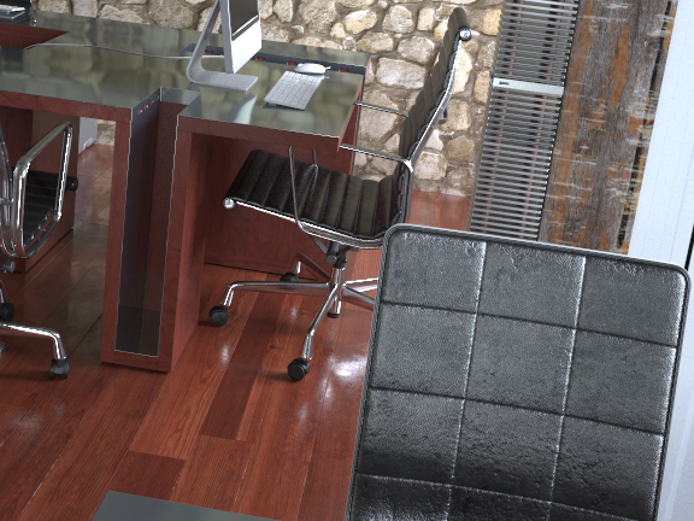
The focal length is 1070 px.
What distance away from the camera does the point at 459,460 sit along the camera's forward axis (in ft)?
5.15

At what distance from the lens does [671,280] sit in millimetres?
1514

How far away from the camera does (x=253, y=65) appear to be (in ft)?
11.3

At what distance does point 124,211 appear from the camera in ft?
9.24

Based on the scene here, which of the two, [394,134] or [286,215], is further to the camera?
[394,134]

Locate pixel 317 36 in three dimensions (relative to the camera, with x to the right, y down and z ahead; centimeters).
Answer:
(-13, -100, 469)

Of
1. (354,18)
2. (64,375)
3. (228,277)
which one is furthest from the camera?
(354,18)

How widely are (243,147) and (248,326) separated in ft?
2.10

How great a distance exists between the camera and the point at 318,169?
11.1 ft

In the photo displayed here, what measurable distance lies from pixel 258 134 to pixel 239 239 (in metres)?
1.03

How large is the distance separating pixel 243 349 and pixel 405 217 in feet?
2.15

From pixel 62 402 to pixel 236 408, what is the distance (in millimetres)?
450

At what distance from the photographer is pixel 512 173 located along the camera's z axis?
179 centimetres

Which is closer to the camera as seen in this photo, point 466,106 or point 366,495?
point 366,495

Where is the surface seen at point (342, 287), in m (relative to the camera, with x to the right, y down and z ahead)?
(-0.01, 0.08, 3.28)

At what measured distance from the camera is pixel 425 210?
182 inches

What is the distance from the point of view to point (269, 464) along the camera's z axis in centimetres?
262

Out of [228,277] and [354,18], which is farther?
[354,18]

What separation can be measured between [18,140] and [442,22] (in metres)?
2.08

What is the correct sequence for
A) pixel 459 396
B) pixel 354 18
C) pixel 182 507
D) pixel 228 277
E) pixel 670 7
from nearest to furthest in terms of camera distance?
pixel 182 507
pixel 459 396
pixel 670 7
pixel 228 277
pixel 354 18

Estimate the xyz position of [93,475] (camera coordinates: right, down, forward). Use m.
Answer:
(-0.58, 0.49, 2.48)

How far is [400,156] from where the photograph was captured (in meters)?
3.00

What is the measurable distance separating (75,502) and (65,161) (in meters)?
0.87
